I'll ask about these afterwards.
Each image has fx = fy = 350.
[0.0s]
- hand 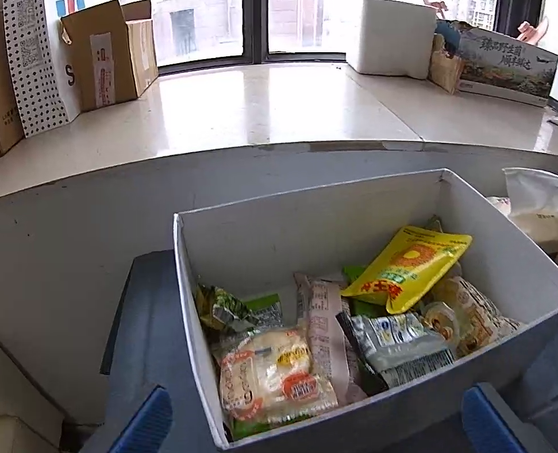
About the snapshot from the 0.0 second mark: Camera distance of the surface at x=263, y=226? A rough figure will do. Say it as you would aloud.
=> Thirty-three centimetres.
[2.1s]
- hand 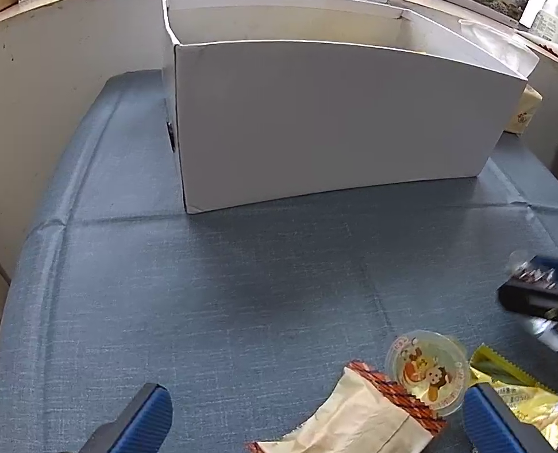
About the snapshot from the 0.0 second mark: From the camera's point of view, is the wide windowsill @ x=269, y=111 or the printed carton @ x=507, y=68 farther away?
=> The printed carton.
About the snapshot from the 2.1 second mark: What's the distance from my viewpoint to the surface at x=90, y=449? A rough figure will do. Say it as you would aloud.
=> Seven centimetres.
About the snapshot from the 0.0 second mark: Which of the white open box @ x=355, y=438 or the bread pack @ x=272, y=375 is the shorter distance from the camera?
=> The white open box.
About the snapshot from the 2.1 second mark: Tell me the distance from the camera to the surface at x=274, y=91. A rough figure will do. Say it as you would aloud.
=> Nineteen centimetres.
